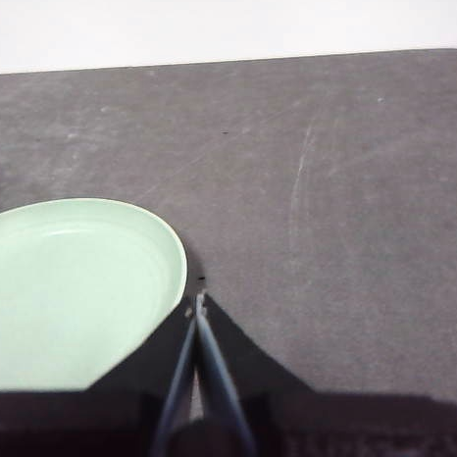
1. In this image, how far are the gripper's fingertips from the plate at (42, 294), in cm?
20.6
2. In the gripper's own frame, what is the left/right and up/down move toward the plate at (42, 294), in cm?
left: 10.7, down: 8.7
